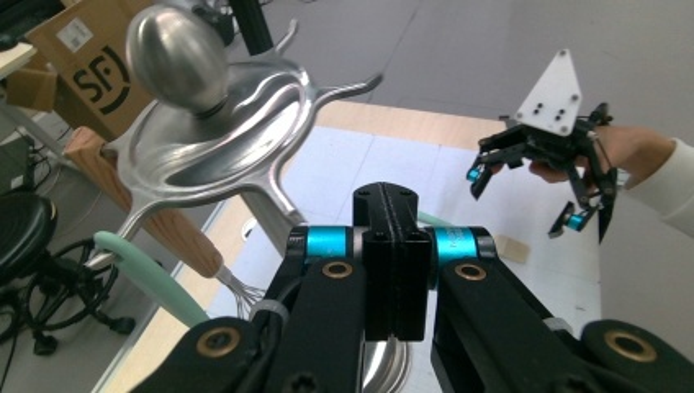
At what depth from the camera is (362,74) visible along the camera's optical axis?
1806mm

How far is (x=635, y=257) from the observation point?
109.1 cm

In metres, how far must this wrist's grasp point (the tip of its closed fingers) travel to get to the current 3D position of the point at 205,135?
0.072

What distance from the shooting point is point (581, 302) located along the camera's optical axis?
1.466ft

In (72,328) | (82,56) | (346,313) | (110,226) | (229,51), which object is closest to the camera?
(346,313)

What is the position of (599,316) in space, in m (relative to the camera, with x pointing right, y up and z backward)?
(0.312, -0.148, -0.435)

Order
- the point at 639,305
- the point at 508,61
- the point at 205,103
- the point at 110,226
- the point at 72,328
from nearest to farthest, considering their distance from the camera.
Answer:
the point at 205,103 → the point at 639,305 → the point at 72,328 → the point at 110,226 → the point at 508,61

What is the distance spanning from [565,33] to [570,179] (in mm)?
1809

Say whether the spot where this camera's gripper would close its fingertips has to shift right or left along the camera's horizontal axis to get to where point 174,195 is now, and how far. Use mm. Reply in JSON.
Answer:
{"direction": "left", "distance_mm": 69}

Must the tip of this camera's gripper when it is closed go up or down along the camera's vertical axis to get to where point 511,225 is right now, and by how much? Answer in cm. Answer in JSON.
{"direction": "down", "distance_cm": 3.5}

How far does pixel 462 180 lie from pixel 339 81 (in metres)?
1.357

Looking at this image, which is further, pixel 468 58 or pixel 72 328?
pixel 468 58

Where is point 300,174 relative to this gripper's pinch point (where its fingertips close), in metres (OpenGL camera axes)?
(-0.094, 0.048, -0.530)

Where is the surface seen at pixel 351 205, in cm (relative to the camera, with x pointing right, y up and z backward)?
(0.6, -1.4, -58.6)

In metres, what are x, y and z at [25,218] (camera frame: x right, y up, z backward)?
(-0.888, -0.060, -0.972)

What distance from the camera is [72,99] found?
4.436 ft

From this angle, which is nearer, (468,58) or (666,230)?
(666,230)

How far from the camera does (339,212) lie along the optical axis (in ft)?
1.911

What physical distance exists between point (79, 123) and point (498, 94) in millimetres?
1827

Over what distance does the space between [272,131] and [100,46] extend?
1632mm

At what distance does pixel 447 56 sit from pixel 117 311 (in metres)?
1.804

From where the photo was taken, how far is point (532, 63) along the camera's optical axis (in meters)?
1.668

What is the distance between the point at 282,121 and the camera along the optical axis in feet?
0.431

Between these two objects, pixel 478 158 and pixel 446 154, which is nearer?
pixel 478 158

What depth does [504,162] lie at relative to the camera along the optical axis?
0.423 m

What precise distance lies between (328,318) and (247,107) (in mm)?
100

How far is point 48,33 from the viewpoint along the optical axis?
1203 mm
